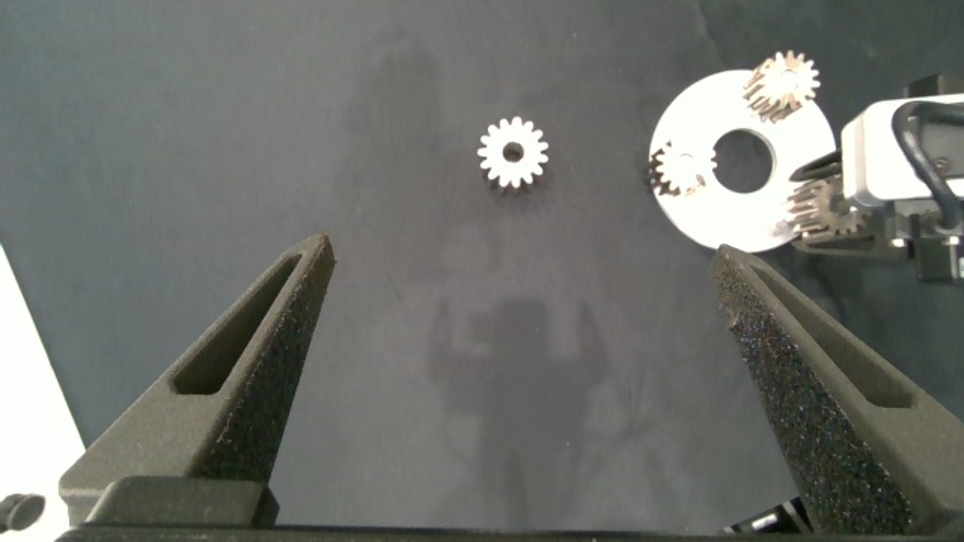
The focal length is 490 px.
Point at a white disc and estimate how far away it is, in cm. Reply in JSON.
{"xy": [725, 217], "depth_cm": 37.3}
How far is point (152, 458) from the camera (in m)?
0.065
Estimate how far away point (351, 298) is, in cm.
38.0
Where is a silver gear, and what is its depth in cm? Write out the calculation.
Pixel: (514, 149)
Endpoints: (506, 121), (520, 184)
Span in pixels = sqrt((520 - 506)**2 + (184 - 121)**2) = 65 px
True span ~ 5.0 cm
Depth = focal length * true span / span in pixels = 490 * 5.0 / 65 = 37.7 cm
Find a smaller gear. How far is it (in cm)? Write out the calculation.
Pixel: (681, 166)
Endpoints: (649, 165), (707, 175)
Span in pixels = sqrt((707 - 649)**2 + (175 - 165)**2) = 59 px
True span ~ 4.6 cm
Depth = focal length * true span / span in pixels = 490 * 4.6 / 59 = 38.2 cm
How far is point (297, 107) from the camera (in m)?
0.385
